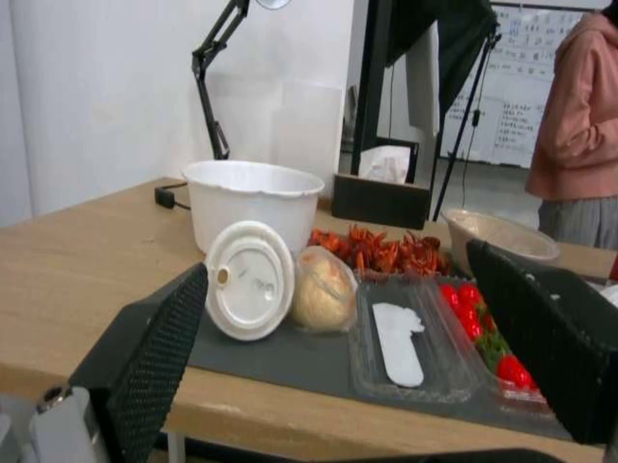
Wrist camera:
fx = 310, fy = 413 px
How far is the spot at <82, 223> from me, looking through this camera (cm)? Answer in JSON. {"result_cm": 51.8}
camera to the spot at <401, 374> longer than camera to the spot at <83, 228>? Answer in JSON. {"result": false}
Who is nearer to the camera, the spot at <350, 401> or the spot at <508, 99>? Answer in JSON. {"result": "spot at <350, 401>"}
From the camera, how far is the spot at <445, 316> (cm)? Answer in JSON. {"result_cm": 34.5}
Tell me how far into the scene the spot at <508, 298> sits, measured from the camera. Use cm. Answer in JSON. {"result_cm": 9.8}
